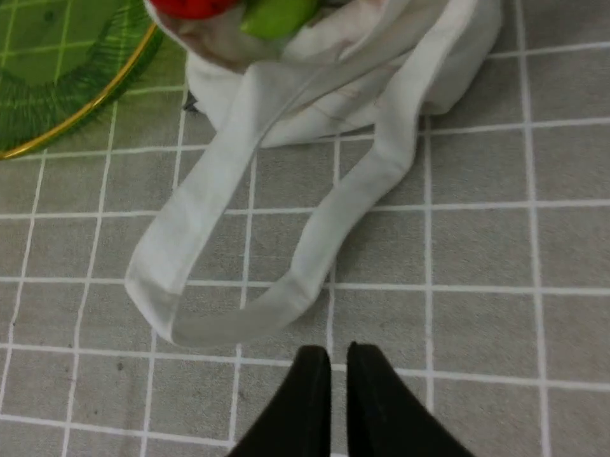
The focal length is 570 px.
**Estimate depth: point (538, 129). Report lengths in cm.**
32.1 cm

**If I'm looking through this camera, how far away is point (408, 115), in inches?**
12.1 in

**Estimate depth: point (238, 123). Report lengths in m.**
0.283 m

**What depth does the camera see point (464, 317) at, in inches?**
12.0 in

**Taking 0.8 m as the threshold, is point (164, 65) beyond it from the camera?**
no

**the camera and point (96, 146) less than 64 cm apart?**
yes

